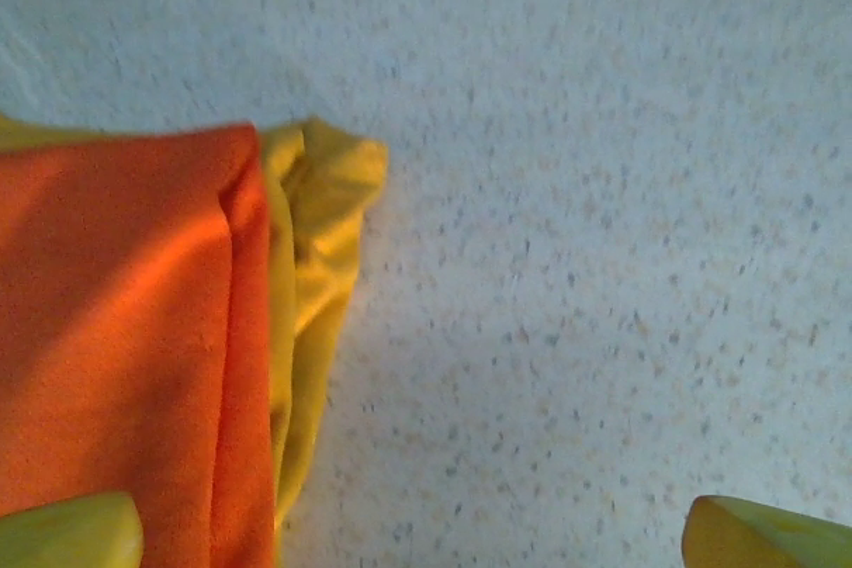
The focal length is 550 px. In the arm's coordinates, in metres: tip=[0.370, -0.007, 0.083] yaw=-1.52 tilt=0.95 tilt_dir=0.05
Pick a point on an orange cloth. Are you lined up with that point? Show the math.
Orange cloth: at (159, 319)
Where the gripper would land if lowered straight down: (412, 560)
Gap right in the picture ~ -0.066 m
Gap up in the picture ~ 0.054 m
Picture right, in the arm's axes = (cos(yaw), sin(yaw)) = (cos(-1.52), sin(-1.52)) = (0.051, -0.999)
Picture up, in the arm's axes = (-sin(yaw), cos(yaw)) = (0.999, 0.051)
Move = gap right * picture right + gap up * picture up = -0.066 * (0.051, -0.999) + 0.054 * (0.999, 0.051) = (0.051, 0.069) m
New position = tip + move = (0.370, -0.007) + (0.051, 0.069) = (0.421, 0.062) m
Distance to move = sqrt(0.051**2 + 0.069**2) = 0.086 m
Lined up (within 0.02 m)? 0.086 >= 0.02, so no
